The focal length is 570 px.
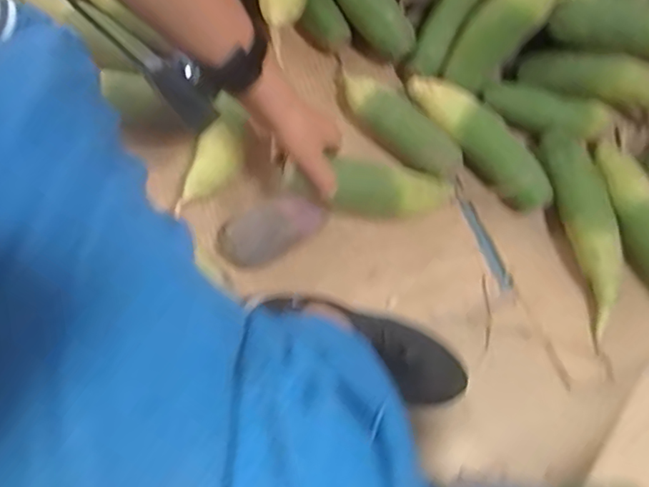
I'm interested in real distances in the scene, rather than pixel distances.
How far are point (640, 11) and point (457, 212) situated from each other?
1.071 feet

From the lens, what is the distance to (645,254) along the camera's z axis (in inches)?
25.57

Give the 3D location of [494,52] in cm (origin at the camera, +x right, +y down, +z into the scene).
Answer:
(22.0, -24.7, 73.6)

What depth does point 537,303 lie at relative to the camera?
650 mm

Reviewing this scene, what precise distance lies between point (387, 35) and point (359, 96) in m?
0.10

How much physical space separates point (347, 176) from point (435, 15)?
0.959 ft

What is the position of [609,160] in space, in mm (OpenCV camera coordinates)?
(348, -101, 688)

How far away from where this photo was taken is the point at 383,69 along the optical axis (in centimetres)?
77.1

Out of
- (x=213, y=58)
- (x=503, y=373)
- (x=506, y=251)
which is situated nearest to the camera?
(x=213, y=58)

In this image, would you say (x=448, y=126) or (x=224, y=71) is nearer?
(x=224, y=71)

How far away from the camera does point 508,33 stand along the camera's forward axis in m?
0.71

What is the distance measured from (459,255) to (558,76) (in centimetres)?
26.2

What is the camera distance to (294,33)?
774mm

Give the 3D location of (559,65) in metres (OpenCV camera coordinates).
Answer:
(0.292, -0.220, 0.703)

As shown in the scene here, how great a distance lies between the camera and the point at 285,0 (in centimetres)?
71.0

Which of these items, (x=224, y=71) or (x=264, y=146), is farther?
(x=264, y=146)

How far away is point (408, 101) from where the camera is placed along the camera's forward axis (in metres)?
0.69

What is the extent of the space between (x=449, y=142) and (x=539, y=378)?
0.29 metres

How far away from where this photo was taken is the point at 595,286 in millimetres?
632

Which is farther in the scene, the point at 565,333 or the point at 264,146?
the point at 264,146

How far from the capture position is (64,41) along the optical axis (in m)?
0.37

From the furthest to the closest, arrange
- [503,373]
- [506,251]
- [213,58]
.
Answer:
1. [506,251]
2. [503,373]
3. [213,58]

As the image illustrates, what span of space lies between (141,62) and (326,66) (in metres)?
0.36
